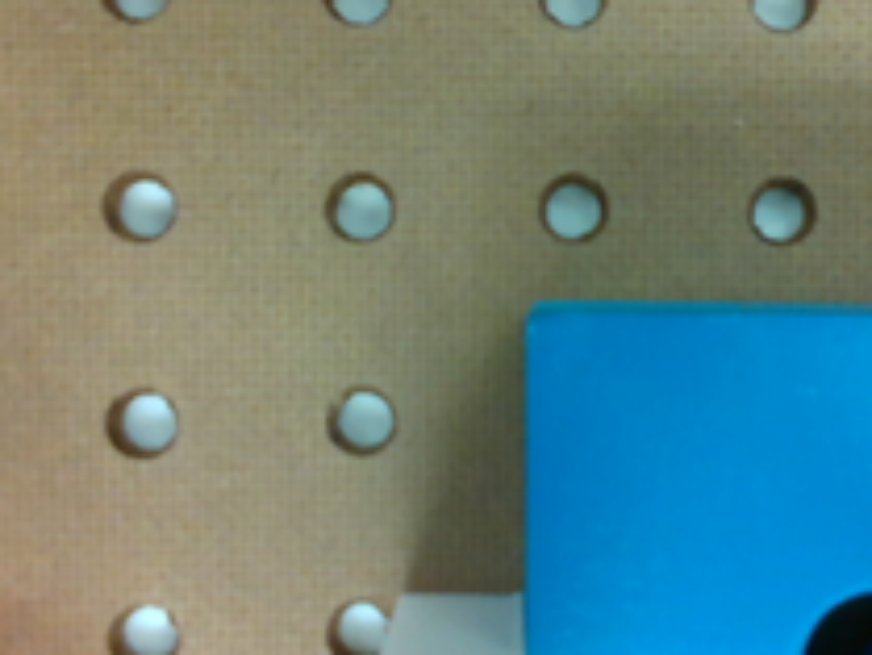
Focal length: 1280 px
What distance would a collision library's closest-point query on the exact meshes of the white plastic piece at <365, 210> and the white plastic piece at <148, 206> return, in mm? 18
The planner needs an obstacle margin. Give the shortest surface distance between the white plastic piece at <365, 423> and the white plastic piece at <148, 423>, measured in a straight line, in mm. 18
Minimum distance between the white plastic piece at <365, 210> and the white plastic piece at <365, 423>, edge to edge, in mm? 17
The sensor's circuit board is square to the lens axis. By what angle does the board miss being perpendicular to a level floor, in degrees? 87
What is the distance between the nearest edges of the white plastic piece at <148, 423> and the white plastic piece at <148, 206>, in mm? 18
